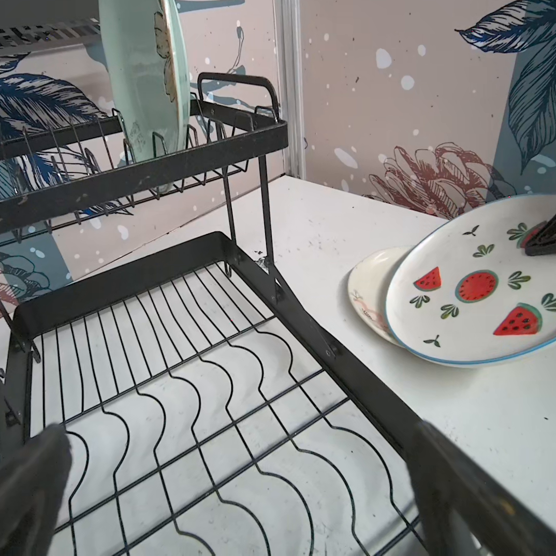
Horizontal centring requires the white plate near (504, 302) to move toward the left.
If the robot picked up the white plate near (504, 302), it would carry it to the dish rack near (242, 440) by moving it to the left in the frame.
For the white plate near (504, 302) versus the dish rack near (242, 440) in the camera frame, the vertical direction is up.
